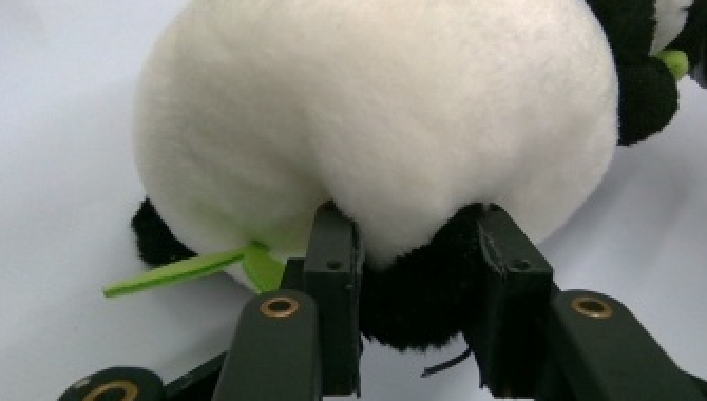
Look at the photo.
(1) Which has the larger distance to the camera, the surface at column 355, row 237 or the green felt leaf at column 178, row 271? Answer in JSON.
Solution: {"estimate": "green felt leaf at column 178, row 271"}
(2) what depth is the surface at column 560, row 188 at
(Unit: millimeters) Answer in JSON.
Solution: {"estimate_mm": 112}
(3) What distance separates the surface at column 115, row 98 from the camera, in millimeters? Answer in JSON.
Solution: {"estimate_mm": 200}
